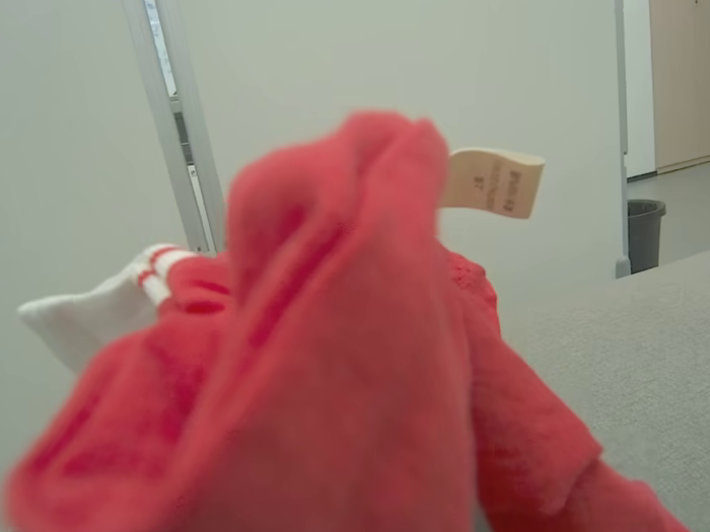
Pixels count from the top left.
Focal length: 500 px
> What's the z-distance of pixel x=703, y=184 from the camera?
311 centimeters
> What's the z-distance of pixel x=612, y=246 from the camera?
128 centimeters
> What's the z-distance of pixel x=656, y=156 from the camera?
347 centimeters
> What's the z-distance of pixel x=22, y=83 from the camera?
75 centimeters
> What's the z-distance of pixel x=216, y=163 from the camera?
89 centimeters
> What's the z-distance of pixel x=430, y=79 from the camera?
102 centimeters
